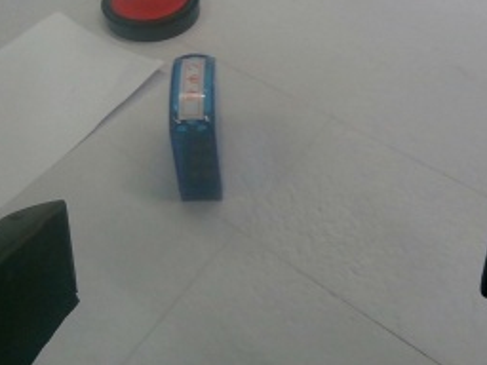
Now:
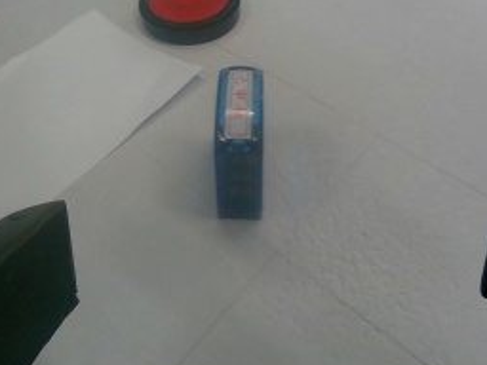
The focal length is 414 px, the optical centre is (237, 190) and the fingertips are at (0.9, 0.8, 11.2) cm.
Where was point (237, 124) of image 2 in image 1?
[190, 106]
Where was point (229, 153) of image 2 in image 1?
[183, 133]
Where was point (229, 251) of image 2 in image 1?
[191, 231]
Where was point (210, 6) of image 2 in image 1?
[170, 4]
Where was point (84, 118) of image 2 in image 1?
[50, 114]
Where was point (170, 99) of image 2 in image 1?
[133, 93]
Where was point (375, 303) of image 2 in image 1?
[330, 270]
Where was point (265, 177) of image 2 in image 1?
[225, 160]
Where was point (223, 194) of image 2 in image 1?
[183, 177]
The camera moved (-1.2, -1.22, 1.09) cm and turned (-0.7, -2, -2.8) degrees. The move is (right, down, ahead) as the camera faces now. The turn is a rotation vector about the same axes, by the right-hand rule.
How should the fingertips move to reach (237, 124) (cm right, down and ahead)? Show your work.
Match in image 1: (190, 106)
Lens distortion: small
Corrected for the turn = (190, 106) rotated by (0.7, 2, 2.8) degrees = (209, 99)
Disparity in x = 209 - 237 = -28 px
Pixels from centre = 209 - 237 = -28 px
Depth = (focal length × move right - pixels from centre × move ahead) / disparity = (414 × (-1.2) - (-28) × 1.09) / (-28) = (-496.8 - (-30.52)) / (-28) = -466.28 / (-28) = 16.7 cm
Right of the camera = (x - centre x) × depth / focal length = (237 - 237) × 16.7 / 414 = 0.0 cm
Down from the camera = (y - centre y) × depth / focal length = (124 - 190) × 16.7 / 414 = -2.7 cm
From the fingertips = (right, down, depth) - fingertips = (0.0, -2.7, 16.7) - (0.9, 0.8, 11.2) = (-0.9, -3.5, 5.5) cm
Between the fingers? no
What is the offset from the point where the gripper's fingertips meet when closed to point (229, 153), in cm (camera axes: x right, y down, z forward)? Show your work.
Match in image 1: (183, 133)
Lens distortion: small
Corrected for the turn = (183, 133) rotated by (0.7, 2, 2.8) degrees = (201, 126)
Disparity in x = 201 - 229 = -28 px
Pixels from centre = 201 - 237 = -36 px
Depth = (focal length × move right - pixels from centre × move ahead) / disparity = (414 × (-1.2) - (-36) × 1.09) / (-28) = (-496.8 - (-39.24)) / (-28) = -457.56 / (-28) = 16.3 cm
Right of the camera = (x - centre x) × depth / focal length = (229 - 237) × 16.3 / 414 = -0.3 cm
Down from the camera = (y - centre y) × depth / focal length = (153 - 190) × 16.3 / 414 = -1.5 cm
From the fingertips = (right, down, depth) - fingertips = (-0.3, -1.5, 16.3) - (0.9, 0.8, 11.2) = (-1.2, -2.3, 5.1) cm
Between the fingers? no
